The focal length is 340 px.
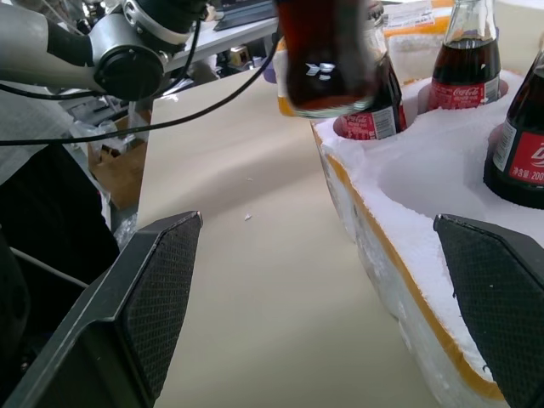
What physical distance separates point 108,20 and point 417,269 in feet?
1.179

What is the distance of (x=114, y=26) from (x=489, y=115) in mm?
345

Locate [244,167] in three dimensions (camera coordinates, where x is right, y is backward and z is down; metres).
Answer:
(-0.034, -0.473, -0.052)

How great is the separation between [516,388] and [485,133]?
217 millimetres

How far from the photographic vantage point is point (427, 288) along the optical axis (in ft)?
0.516

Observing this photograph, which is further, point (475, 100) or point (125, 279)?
point (475, 100)

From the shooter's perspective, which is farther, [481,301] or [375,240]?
[375,240]

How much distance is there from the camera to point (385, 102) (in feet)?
0.845

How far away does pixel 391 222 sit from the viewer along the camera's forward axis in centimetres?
19.6

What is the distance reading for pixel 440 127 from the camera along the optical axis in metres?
0.252

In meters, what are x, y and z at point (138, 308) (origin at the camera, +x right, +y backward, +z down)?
(-0.024, -0.061, 0.019)

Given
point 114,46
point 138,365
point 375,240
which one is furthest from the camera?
point 114,46

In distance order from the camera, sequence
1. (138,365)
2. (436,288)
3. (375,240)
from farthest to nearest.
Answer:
(375,240) > (436,288) > (138,365)

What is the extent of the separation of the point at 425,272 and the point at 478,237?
93 mm

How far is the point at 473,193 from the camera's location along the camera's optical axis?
0.754ft

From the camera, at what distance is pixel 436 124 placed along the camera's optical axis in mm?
257

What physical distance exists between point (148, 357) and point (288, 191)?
13.66 inches

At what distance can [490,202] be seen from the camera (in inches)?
8.70

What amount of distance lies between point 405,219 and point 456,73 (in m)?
0.140

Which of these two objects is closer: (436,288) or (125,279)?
(125,279)

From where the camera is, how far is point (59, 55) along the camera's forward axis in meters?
0.327

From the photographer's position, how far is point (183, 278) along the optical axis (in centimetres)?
8.4

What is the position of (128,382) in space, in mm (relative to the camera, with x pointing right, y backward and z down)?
(-26, -62, 33)
